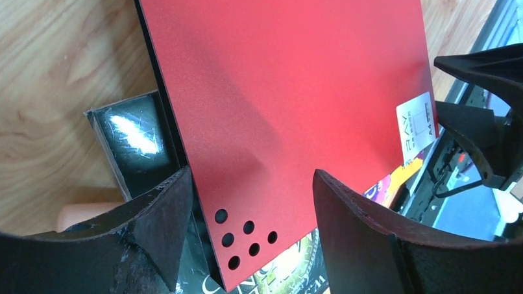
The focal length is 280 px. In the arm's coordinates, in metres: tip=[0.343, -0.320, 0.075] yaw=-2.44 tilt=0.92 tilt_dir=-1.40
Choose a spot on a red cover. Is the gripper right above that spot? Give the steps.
Red cover: pixel (292, 60)
Going straight down, the gripper lands at: (238, 167)
Offset right in the picture ≈ 0.045 m
Offset up in the picture ≈ 0.066 m
Picture right, in the arm's axes = (cos(yaw), sin(yaw)) = (cos(-2.44), sin(-2.44)) = (-0.764, -0.645)
Picture up, in the arm's axes = (-sin(yaw), cos(yaw)) = (0.645, -0.764)
Move = offset right × picture right + offset up × picture up = 0.045 × (-0.764, -0.645) + 0.066 × (0.645, -0.764) = (0.008, -0.079) m
Target = tip + move = (0.343, -0.320) + (0.008, -0.079) = (0.351, -0.399) m
Distance to move = √(0.008² + (-0.079)²) = 0.079 m
Lined up (within 0.02 m)? 0.079 ≥ 0.02, so no
